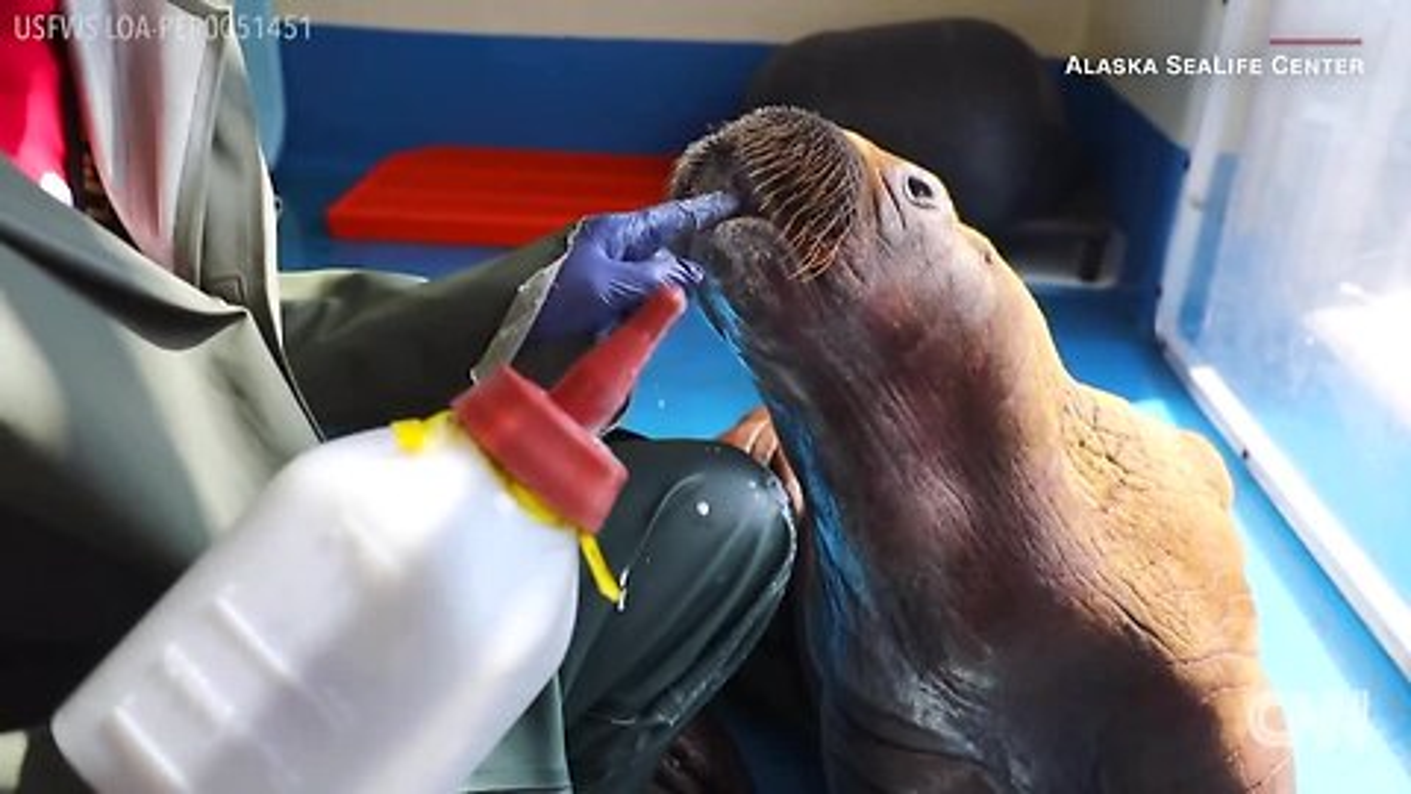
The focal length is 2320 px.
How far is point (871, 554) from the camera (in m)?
1.70
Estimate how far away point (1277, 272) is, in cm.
273.0
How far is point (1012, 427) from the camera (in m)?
1.67
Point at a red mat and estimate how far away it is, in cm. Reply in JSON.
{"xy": [492, 195], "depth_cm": 340.4}
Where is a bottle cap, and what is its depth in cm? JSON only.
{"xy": [568, 419], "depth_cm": 114.0}
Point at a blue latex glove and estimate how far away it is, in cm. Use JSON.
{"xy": [624, 263], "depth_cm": 158.1}
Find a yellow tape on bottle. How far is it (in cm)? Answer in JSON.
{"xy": [521, 495], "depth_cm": 115.7}
